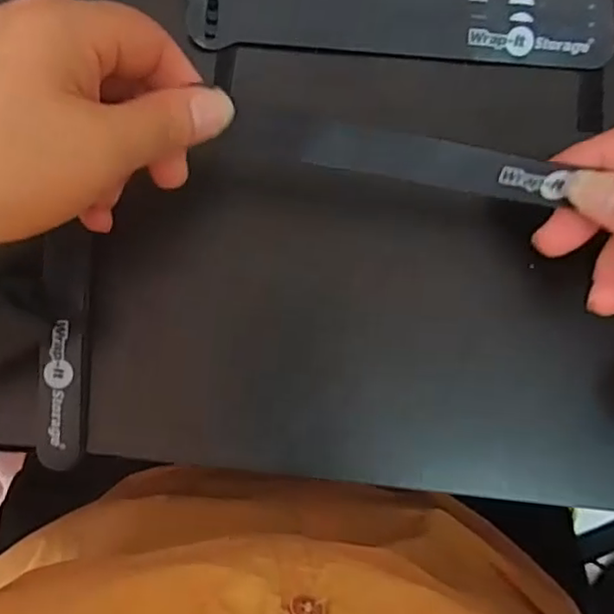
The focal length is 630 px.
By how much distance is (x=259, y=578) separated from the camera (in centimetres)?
24.7

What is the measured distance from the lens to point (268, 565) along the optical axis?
0.26 metres

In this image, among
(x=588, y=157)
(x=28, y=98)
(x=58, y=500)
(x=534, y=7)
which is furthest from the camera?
(x=58, y=500)

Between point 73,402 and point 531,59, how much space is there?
0.892 feet

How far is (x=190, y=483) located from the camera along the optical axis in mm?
361

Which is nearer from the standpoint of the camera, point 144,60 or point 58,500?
point 144,60

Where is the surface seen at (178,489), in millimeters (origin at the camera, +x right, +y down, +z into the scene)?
(-74, 102, 355)

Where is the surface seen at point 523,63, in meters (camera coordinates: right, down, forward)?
(0.102, -0.118, 0.316)

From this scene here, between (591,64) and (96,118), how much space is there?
242 mm

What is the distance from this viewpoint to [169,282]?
355 mm

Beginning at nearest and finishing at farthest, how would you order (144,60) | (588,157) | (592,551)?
1. (144,60)
2. (588,157)
3. (592,551)

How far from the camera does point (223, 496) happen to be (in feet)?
1.16

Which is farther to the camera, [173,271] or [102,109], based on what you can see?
[173,271]

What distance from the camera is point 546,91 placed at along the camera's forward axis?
0.32 metres

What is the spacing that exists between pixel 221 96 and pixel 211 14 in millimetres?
89

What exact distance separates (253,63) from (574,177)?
0.507 feet

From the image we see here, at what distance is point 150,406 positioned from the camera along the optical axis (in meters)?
0.37

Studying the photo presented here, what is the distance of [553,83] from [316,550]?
0.24 m

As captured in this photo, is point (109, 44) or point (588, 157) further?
point (588, 157)

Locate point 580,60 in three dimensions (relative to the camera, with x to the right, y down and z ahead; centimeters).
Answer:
(12.8, -11.9, 31.8)

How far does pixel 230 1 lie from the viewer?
0.983 ft

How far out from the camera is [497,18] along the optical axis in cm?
31.3

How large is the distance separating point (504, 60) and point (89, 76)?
20.5 cm
